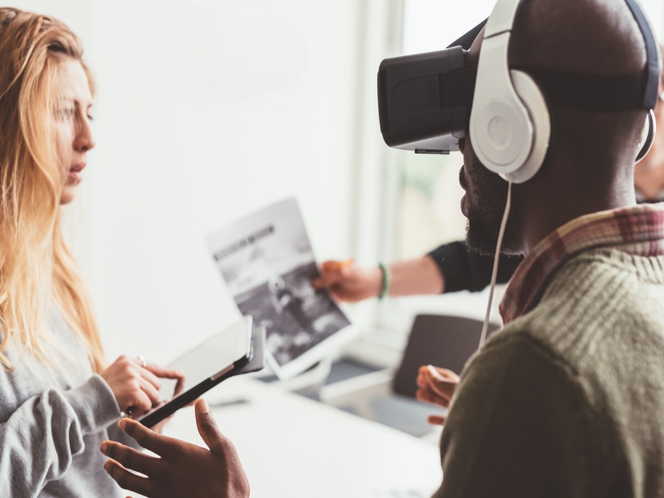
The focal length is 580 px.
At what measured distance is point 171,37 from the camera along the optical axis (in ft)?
7.58

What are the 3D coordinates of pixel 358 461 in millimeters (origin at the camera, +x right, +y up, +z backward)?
(56, -443, -1209)

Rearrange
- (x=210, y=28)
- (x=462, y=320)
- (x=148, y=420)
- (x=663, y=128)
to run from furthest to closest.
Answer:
(x=210, y=28) → (x=462, y=320) → (x=663, y=128) → (x=148, y=420)

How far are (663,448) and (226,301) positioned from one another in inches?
94.7

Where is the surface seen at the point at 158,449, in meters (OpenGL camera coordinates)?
(-0.19, -0.22, -0.63)

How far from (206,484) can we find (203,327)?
6.75 feet

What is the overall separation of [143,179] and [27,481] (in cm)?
168

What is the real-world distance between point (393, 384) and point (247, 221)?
1.26 meters

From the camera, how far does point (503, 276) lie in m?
0.91

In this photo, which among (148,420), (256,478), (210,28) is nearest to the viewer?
(148,420)

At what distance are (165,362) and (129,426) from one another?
1589 mm

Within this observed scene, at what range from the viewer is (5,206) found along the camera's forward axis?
0.91m

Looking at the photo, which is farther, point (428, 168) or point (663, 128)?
point (428, 168)

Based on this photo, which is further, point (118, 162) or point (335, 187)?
point (335, 187)

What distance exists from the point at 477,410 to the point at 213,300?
2301 mm

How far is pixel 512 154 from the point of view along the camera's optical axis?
54cm

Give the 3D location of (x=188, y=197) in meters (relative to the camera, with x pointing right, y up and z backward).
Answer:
(-0.62, 0.22, -2.50)

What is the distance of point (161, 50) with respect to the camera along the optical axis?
90.1 inches

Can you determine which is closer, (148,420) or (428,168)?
(148,420)

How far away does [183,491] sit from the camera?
0.62m

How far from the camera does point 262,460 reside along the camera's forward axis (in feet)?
3.96

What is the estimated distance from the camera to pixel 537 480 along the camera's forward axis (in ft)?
1.43

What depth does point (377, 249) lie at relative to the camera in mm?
3434
